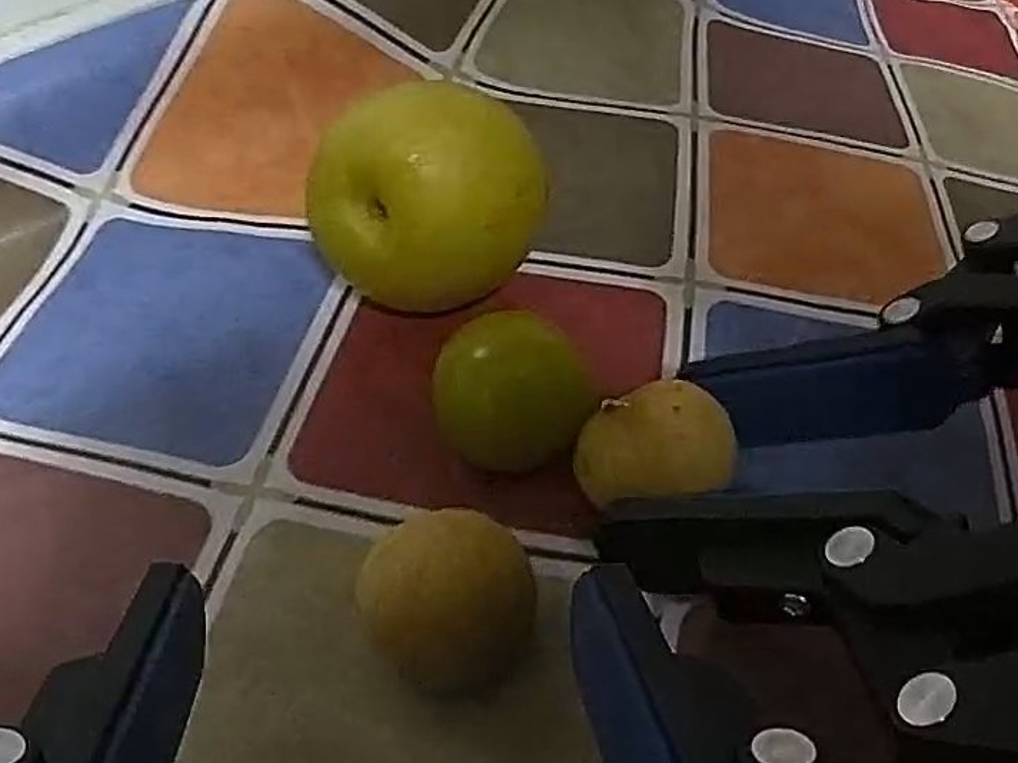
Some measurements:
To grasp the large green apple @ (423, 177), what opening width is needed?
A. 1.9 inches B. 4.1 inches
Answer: A
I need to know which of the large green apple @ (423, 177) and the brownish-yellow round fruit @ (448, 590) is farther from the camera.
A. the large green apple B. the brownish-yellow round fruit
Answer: A
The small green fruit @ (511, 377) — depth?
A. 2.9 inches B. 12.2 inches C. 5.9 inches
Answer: C
